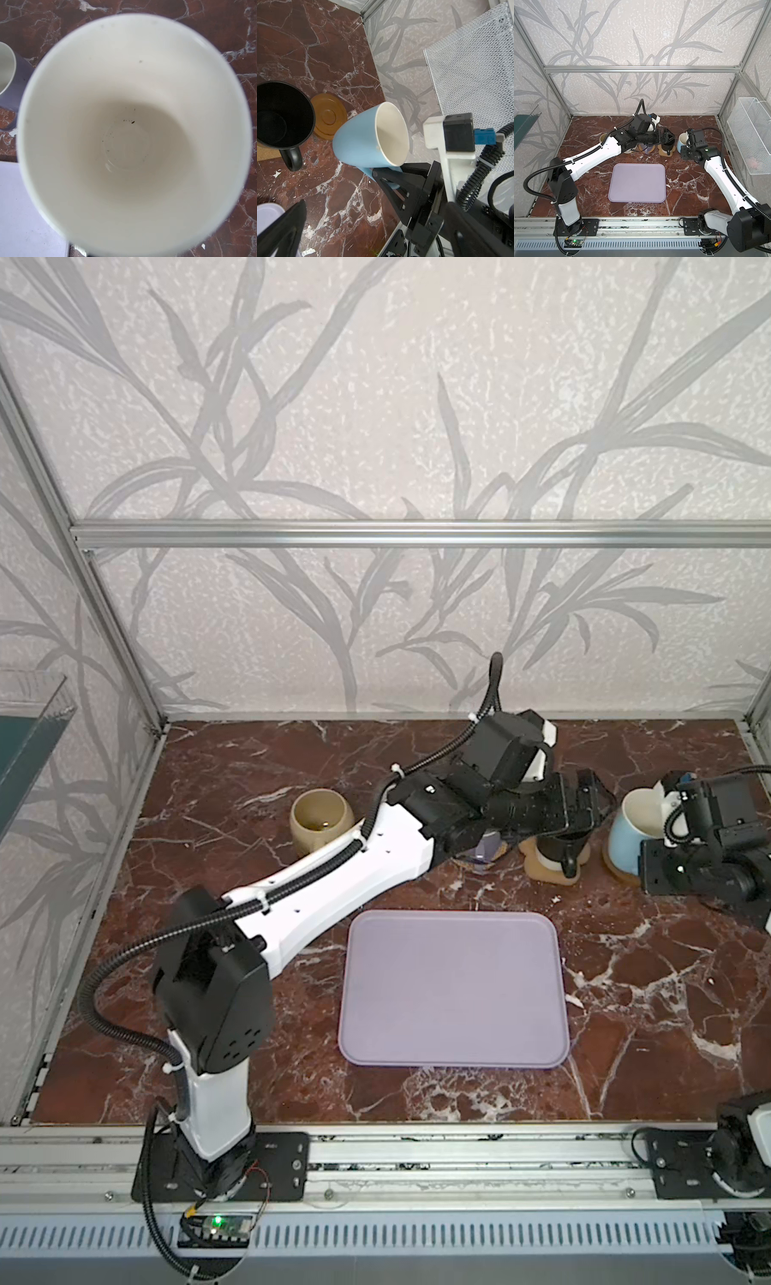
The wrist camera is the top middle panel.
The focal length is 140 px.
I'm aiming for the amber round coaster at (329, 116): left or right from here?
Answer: left
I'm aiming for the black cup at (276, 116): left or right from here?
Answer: left
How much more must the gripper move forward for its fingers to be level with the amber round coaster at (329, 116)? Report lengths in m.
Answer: 0.277
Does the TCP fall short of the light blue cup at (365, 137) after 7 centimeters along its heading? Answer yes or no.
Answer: yes
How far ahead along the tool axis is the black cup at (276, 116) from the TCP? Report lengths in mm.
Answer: 198
